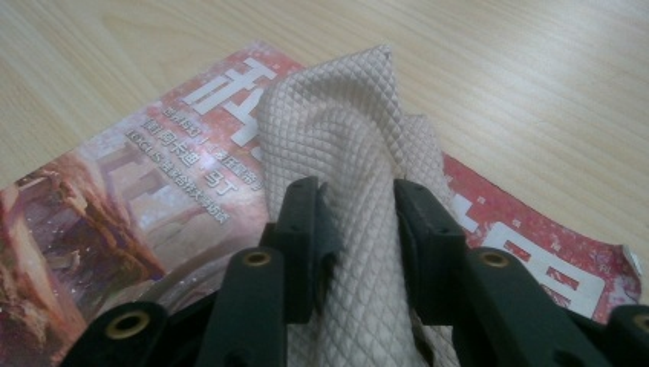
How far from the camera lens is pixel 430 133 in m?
0.126

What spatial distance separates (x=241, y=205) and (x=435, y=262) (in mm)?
73

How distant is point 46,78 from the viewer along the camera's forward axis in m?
0.157

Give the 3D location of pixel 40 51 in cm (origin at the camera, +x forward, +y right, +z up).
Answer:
(16.8, -14.4, 6.7)

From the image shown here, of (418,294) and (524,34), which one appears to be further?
(524,34)

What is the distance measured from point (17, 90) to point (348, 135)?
15.9cm

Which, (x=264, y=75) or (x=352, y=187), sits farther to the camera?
(x=264, y=75)

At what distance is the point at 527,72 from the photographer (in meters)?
0.177

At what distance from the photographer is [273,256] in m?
0.067

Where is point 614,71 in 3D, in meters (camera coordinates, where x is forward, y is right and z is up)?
(0.182, 0.160, 0.062)

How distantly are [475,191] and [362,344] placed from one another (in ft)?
0.280

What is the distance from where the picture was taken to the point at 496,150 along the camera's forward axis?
0.485ft

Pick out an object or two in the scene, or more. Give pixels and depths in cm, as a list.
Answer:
- pale quilted cloth (348, 153): 9.8 cm

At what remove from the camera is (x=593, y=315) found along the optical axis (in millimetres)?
102

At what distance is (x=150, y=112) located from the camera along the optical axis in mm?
140

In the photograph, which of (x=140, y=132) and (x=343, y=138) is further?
(x=140, y=132)

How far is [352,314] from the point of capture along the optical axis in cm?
6.8
